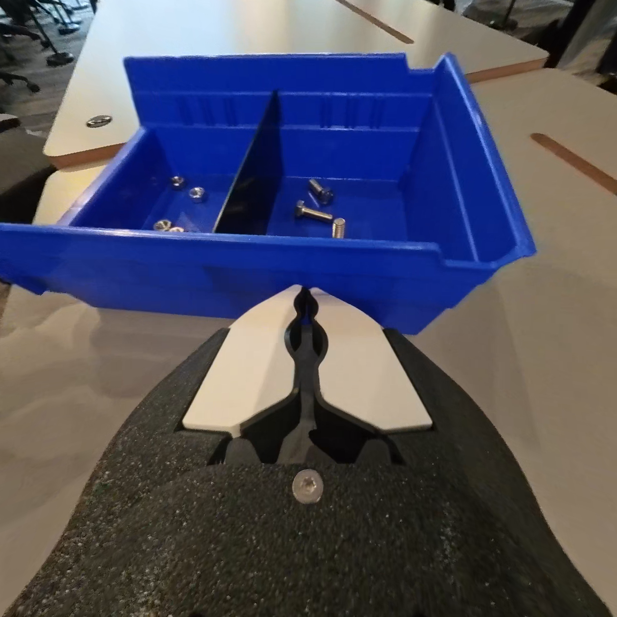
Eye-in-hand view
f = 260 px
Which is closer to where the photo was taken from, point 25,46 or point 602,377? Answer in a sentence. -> Of point 602,377 and point 25,46, the one nearer the lens is point 602,377.
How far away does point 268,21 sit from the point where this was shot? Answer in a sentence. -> The camera sees point 268,21 at a depth of 57.1 centimeters.
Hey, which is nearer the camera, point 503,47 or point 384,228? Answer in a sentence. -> Out of point 503,47 and point 384,228, closest to the camera is point 384,228.
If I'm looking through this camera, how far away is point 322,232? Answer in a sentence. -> Seen from the camera, point 322,232 lies at a depth of 24.8 centimeters.
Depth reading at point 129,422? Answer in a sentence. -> Relative to the camera, point 129,422 sits at a depth of 6.3 centimeters.
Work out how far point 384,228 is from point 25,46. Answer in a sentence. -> Between point 384,228 and point 25,46, the distance is 488.4 centimeters.
